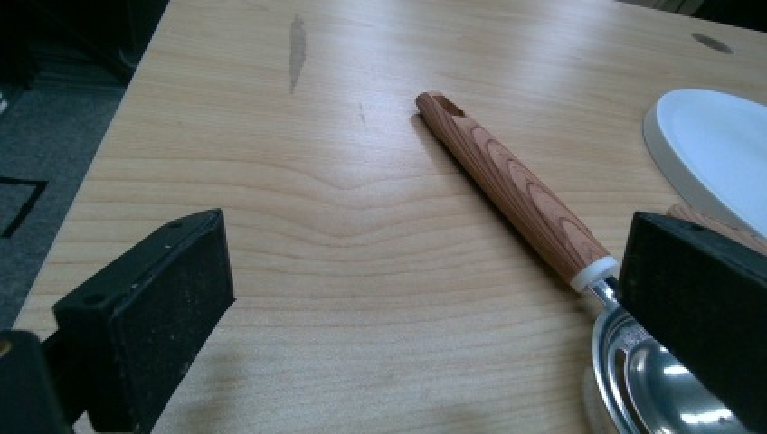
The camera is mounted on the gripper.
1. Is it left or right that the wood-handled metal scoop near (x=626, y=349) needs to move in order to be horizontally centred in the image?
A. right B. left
B
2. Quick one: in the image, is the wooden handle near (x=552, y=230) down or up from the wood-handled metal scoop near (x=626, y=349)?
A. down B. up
B
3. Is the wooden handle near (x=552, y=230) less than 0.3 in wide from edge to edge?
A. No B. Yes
A
